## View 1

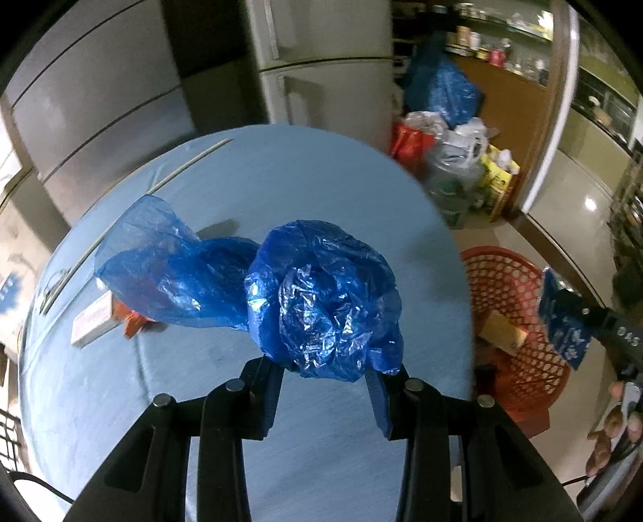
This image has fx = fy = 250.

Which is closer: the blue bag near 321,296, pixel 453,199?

the blue bag near 321,296

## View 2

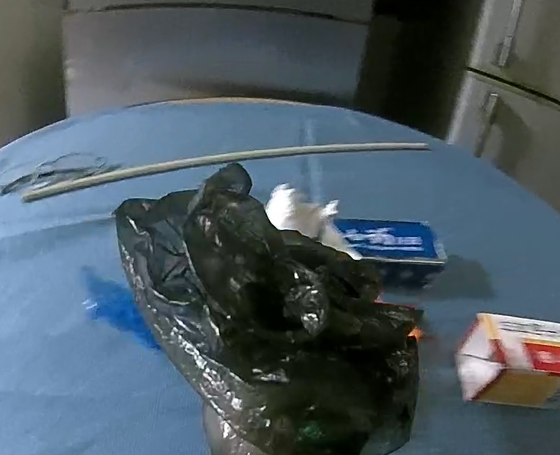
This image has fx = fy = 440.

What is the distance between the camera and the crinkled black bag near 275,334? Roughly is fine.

0.09 meters

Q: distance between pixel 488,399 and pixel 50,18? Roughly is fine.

1.25 meters

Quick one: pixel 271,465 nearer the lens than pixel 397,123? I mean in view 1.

yes

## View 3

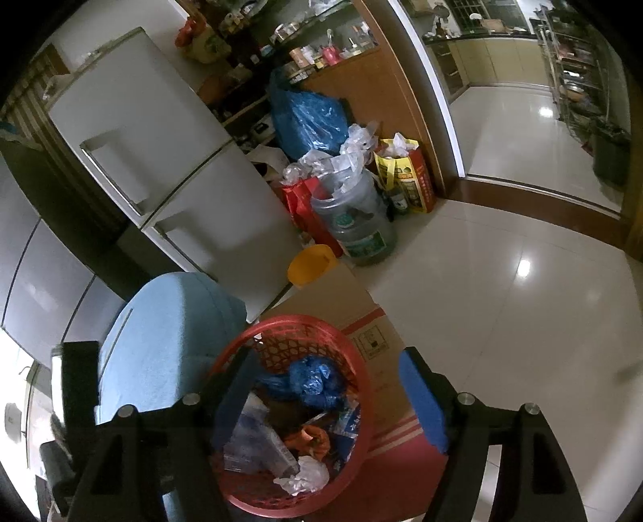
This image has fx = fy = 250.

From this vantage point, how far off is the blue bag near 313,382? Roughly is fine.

0.26 meters

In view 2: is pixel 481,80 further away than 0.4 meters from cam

yes

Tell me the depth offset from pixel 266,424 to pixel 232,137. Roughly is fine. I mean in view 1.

0.41 meters

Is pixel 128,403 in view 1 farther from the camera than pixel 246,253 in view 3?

no

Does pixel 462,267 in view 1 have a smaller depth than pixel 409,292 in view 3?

yes

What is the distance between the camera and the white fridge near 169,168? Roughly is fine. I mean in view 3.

0.71 meters

